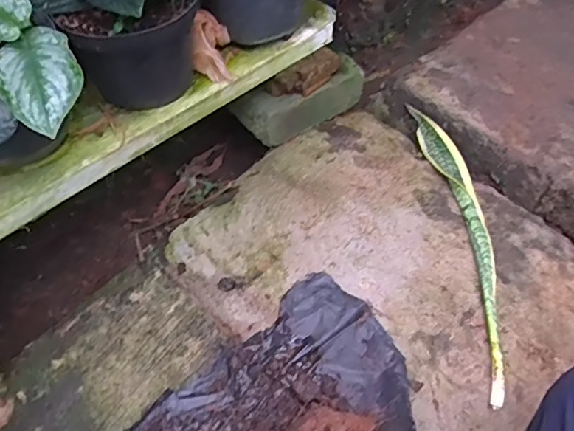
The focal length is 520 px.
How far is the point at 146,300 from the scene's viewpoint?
685 millimetres

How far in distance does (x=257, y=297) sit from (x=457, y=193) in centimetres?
35.6

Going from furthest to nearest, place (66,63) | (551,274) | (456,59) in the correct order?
1. (456,59)
2. (551,274)
3. (66,63)

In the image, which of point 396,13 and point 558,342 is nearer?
point 558,342

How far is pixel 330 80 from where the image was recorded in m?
0.87

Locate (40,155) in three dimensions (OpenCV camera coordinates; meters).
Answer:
(-0.303, -0.074, 0.636)

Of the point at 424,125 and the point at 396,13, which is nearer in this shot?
the point at 424,125

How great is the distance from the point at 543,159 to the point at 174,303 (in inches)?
25.91

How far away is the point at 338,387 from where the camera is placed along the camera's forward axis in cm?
61.8

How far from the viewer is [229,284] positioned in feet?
2.33

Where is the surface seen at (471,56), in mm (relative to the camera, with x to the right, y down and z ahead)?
(385, -331, 1078)

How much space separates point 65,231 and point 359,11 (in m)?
0.83

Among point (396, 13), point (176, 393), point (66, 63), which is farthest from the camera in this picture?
point (396, 13)

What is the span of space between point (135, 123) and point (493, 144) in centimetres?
61.4

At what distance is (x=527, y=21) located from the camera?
3.843 ft

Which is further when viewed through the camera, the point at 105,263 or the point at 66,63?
the point at 105,263

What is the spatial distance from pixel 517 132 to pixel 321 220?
1.412 ft

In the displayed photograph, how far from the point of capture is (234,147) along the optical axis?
1.03 metres

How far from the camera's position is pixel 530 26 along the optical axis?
1156 millimetres

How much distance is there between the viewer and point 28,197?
596 mm

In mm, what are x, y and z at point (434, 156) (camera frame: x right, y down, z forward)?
(251, -100, 881)

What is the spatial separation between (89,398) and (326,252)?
0.36 metres

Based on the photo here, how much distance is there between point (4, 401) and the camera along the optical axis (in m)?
0.61
